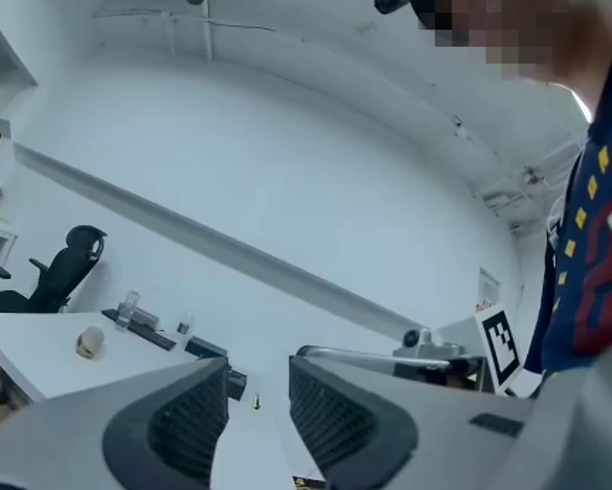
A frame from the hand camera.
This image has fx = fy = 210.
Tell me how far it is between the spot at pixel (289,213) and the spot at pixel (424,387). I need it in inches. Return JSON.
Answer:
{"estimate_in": 53.1}
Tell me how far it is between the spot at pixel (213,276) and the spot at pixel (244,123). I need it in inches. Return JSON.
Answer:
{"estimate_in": 46.3}
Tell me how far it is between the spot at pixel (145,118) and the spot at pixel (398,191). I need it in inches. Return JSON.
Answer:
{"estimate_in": 83.9}
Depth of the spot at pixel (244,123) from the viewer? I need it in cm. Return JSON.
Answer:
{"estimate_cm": 148.0}
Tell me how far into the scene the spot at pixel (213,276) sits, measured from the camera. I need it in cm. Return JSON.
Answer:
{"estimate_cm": 127.1}
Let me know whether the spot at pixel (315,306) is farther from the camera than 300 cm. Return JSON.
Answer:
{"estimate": false}
